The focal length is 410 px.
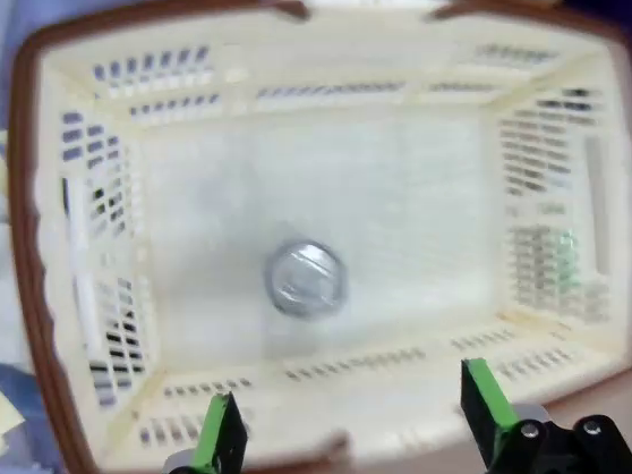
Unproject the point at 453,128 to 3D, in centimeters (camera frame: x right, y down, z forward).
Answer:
(14.1, -11.3, 40.0)

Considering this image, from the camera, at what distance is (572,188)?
0.956ft

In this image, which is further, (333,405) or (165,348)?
(165,348)

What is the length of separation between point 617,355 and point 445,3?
261 mm

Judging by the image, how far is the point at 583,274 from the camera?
0.932 ft

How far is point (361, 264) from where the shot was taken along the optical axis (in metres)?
0.39

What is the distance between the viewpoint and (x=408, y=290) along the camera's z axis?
397 mm

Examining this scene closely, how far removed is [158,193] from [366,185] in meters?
0.20

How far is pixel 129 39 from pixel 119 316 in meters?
0.20

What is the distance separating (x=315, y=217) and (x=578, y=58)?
0.27 m

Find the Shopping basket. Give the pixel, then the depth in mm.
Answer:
(71, 320), 201 mm

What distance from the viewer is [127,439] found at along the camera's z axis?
228 mm

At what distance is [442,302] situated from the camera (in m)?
0.40

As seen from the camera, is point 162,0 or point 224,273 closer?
point 162,0

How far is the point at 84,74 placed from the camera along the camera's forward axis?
209 millimetres

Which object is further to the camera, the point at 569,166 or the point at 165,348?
the point at 165,348

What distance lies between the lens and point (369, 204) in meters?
0.39

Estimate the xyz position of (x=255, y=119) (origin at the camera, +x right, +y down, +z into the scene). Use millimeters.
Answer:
(-57, -111, 375)
